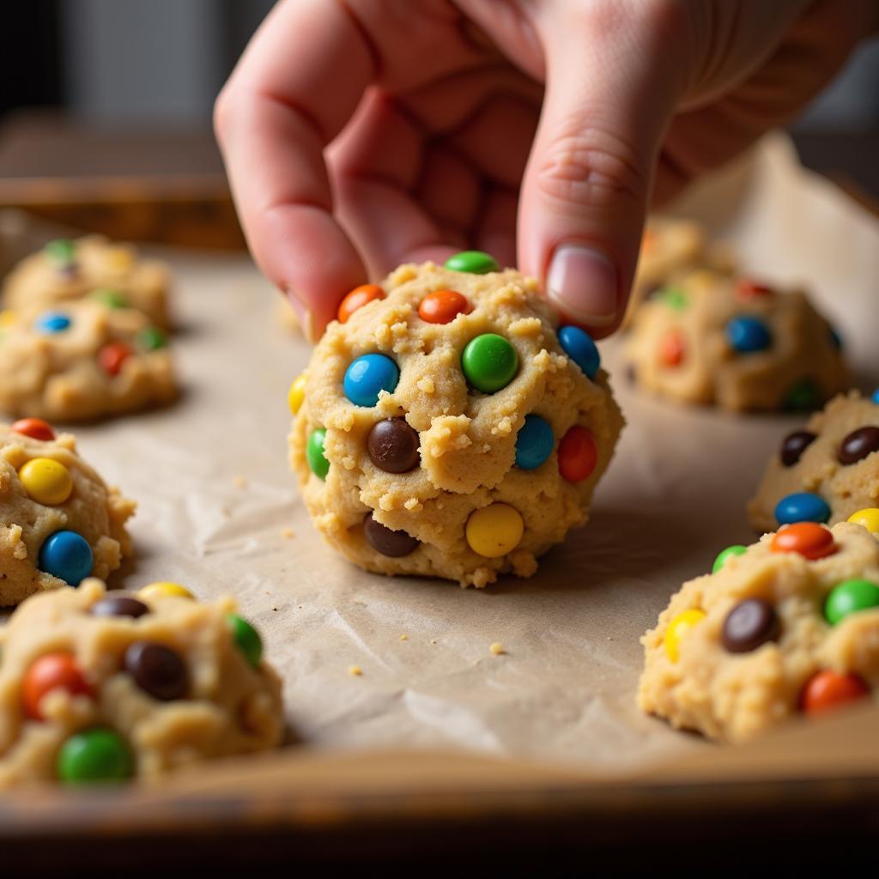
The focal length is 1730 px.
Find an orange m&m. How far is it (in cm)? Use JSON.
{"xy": [51, 681], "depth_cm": 30.4}
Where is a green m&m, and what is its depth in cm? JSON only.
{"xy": [94, 758], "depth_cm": 30.0}
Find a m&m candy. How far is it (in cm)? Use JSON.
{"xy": [370, 378], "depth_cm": 38.4}
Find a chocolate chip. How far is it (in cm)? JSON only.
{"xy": [156, 669], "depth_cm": 30.9}
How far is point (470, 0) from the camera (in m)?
0.463
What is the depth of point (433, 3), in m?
0.473
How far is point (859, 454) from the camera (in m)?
0.405
